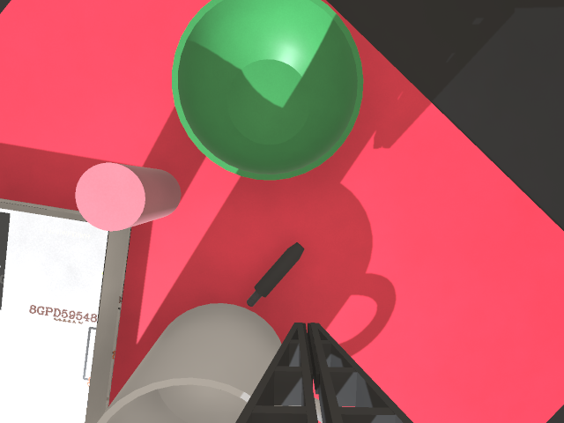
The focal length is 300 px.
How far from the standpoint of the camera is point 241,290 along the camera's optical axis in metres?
0.198

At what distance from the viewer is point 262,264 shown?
0.197 m

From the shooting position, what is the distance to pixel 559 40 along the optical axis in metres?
0.192

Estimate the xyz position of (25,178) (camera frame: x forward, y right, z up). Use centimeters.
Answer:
(18.6, -16.0, 2.1)

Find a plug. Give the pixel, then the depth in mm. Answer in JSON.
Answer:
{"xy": [276, 273], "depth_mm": 187}

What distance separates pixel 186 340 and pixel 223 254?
0.058 metres

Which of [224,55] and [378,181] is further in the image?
[378,181]

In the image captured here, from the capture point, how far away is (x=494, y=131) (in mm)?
196

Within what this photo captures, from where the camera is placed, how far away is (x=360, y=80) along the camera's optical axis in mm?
152

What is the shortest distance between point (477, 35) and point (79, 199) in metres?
0.246

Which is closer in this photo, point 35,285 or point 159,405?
point 35,285

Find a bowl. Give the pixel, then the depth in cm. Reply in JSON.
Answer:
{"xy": [267, 85], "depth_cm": 18.3}

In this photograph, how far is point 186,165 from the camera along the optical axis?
0.621ft

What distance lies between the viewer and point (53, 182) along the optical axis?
18.7cm

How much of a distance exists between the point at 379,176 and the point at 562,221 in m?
0.131

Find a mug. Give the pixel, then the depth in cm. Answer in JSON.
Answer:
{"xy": [202, 359], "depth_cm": 13.5}

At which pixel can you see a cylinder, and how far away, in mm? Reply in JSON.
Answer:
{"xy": [125, 196], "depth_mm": 136}

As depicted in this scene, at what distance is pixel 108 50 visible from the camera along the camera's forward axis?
0.595 feet

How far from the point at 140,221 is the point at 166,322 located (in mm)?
87

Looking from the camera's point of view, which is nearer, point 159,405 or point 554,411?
point 159,405

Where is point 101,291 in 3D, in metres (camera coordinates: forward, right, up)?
(0.170, -0.102, -0.045)
